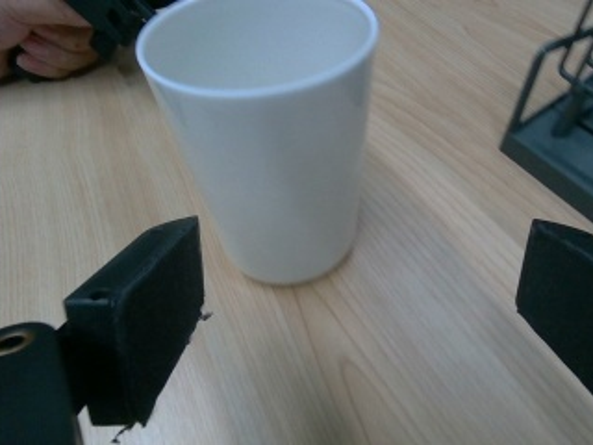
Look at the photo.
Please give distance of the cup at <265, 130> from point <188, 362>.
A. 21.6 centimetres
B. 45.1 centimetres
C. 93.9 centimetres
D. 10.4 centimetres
D
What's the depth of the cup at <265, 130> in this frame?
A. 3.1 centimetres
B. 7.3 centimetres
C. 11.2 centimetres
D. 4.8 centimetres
C
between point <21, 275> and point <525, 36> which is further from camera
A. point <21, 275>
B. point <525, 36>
B
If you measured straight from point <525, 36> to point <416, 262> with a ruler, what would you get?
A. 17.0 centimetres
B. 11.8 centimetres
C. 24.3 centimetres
C
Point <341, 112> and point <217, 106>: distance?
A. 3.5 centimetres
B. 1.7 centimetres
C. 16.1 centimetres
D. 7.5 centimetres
A
